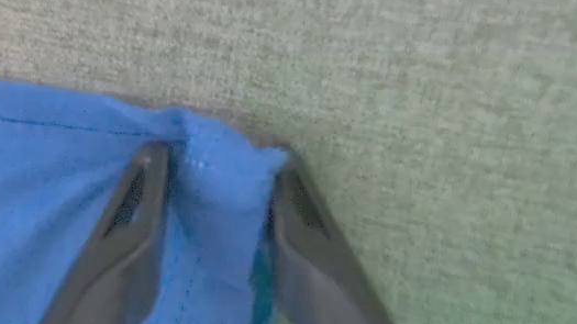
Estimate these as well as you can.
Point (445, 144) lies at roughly 3.6 inches from the camera.
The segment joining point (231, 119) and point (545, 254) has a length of 2.1 inches.
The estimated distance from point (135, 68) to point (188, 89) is 0.4 inches.
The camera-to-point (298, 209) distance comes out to 3.2 inches.
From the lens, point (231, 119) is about 3.7 inches away.
